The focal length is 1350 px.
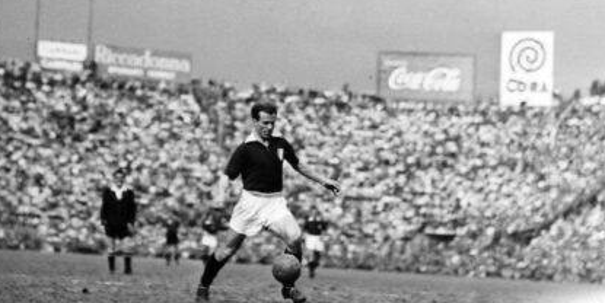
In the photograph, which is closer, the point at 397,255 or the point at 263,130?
the point at 263,130

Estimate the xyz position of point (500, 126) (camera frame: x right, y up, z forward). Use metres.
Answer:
(6.69, 0.87, 46.09)

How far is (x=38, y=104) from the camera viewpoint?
1801 inches

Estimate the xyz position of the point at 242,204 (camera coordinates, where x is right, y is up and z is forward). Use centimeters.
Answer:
(-63, -56, 1433)

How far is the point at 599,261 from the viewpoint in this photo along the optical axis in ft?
100

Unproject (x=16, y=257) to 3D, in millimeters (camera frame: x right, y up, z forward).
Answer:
(-5756, -2135, 27002)

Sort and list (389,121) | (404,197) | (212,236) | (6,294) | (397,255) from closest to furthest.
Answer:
(6,294) → (212,236) → (397,255) → (404,197) → (389,121)

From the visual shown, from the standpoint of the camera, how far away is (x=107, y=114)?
4601 centimetres

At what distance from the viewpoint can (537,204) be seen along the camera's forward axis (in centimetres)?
3785

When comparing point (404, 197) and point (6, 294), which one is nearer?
point (6, 294)

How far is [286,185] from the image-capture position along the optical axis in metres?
40.4

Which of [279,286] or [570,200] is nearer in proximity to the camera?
[279,286]

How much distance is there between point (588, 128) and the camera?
1721 inches

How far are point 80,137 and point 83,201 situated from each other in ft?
17.8

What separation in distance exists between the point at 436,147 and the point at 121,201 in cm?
2244

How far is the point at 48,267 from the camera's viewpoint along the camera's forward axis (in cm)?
2287

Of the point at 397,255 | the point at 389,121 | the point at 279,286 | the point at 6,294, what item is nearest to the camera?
the point at 6,294

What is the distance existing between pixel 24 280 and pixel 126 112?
95.6 feet

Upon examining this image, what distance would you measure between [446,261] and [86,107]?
60.0ft

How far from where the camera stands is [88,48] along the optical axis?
55.4m

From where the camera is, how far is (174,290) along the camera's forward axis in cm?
1685

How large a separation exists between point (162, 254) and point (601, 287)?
39.2 ft

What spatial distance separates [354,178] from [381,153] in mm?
2584
